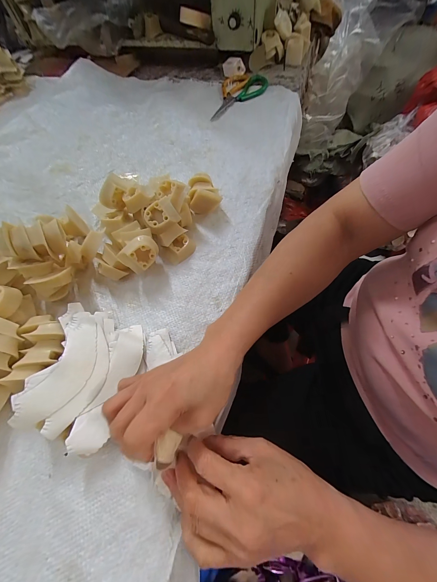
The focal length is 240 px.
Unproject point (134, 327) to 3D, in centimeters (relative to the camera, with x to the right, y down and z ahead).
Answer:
(-10.4, 4.5, 29.8)

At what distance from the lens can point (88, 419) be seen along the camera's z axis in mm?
229

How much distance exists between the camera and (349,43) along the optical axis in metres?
0.931

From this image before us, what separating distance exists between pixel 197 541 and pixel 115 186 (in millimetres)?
378

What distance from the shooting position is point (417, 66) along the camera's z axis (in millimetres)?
1102

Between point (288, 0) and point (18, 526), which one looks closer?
point (18, 526)

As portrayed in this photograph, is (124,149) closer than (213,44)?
Yes

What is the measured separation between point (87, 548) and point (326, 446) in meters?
0.318

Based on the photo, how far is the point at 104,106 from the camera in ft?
1.883

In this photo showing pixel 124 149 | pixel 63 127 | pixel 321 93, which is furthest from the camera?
pixel 321 93

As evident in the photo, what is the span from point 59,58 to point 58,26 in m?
0.153

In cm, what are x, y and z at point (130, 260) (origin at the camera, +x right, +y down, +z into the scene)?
(-11.2, -3.8, 30.5)

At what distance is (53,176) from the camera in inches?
17.68

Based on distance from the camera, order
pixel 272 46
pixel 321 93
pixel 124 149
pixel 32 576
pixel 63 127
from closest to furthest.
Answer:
pixel 32 576 → pixel 124 149 → pixel 63 127 → pixel 272 46 → pixel 321 93

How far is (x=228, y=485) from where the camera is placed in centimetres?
17.6

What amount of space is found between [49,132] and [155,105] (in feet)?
0.798

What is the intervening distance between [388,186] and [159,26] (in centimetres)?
75.9

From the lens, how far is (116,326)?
29.9 cm

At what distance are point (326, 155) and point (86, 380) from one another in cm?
120.1

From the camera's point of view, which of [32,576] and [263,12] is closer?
[32,576]

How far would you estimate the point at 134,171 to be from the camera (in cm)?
44.7

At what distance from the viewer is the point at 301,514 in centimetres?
17.5

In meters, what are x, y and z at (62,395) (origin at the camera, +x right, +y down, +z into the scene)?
(-0.149, 0.100, 0.229)
